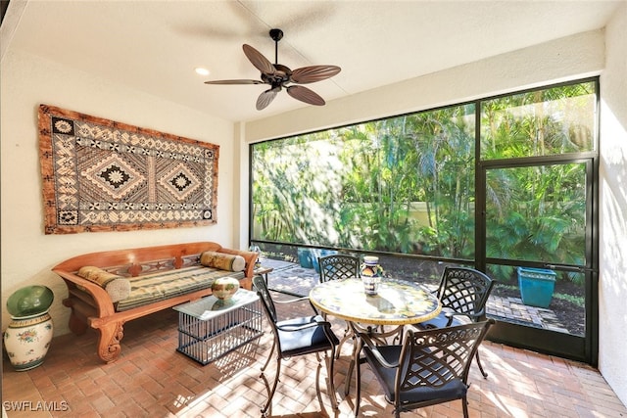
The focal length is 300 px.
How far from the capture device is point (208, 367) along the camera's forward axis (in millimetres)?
2615

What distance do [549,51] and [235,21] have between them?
111 inches

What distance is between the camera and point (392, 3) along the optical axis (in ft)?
7.47

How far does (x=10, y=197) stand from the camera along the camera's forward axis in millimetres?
2850

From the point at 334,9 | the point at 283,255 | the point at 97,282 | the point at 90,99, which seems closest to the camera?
the point at 334,9

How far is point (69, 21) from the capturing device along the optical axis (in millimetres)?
2459

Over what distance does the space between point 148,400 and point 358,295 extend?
69.1 inches

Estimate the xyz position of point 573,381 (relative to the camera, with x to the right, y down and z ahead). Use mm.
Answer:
(2134, 1415, 2455)

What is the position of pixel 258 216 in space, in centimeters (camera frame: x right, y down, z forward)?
(-93, 13, 503)

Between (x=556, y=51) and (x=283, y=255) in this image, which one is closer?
(x=556, y=51)

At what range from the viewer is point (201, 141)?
4426 mm

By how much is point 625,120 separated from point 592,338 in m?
1.87

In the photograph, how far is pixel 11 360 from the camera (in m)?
2.51

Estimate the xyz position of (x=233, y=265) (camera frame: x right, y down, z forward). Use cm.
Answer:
(-103, 73, 386)

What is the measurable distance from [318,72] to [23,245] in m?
3.28

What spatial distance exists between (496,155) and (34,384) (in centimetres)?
458

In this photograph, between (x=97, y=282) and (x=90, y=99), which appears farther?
(x=90, y=99)

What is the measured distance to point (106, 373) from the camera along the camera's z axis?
2521 millimetres

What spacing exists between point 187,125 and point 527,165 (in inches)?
165

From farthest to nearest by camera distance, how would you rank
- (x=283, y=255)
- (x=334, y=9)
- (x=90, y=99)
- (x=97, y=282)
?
(x=283, y=255)
(x=90, y=99)
(x=97, y=282)
(x=334, y=9)

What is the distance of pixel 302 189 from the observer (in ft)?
14.9

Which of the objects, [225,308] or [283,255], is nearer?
[225,308]

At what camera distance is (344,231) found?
13.4ft
